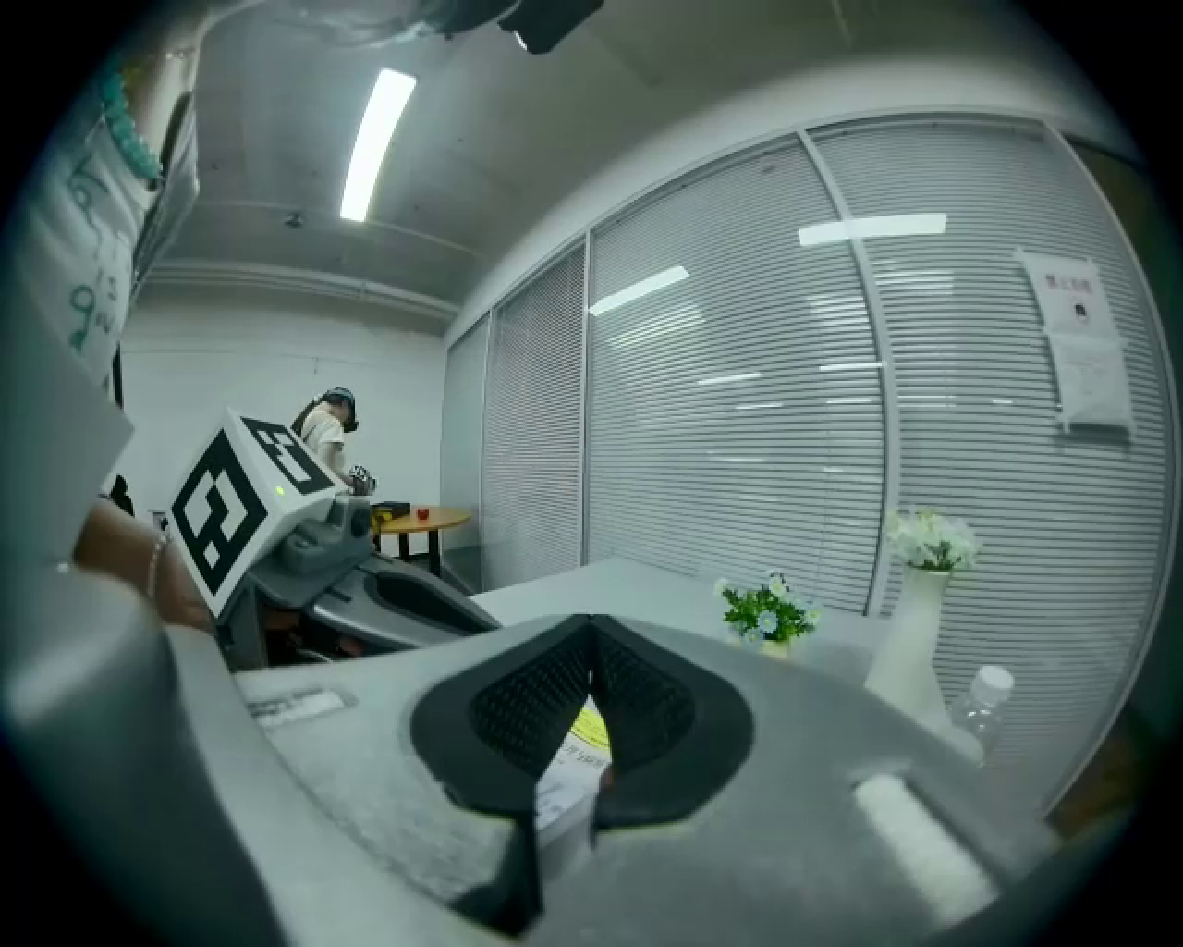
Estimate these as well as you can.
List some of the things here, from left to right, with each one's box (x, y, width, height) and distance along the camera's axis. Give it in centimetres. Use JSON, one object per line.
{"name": "round wooden table", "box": [372, 505, 99, 70], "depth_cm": 177.0}
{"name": "small potted plant", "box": [715, 572, 106, 86], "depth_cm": 37.2}

